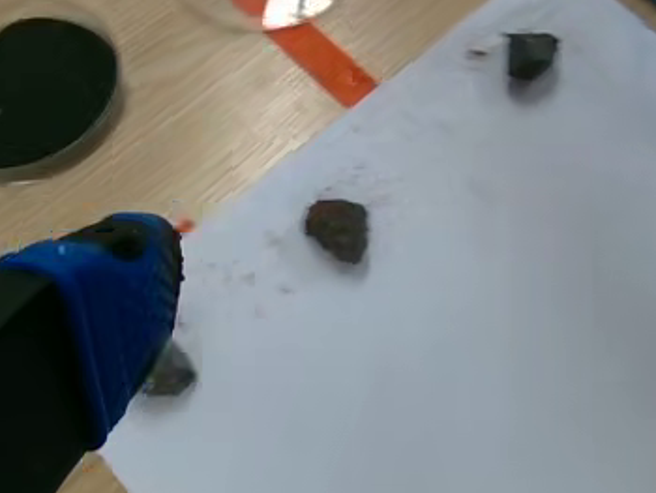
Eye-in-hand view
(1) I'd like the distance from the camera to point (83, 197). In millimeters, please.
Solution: 307
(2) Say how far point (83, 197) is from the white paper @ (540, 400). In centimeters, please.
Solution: 19.9
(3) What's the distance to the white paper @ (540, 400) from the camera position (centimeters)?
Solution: 27.0
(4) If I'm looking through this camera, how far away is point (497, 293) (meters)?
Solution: 0.286
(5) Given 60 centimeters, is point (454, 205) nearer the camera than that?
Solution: yes
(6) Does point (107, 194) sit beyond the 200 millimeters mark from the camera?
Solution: yes
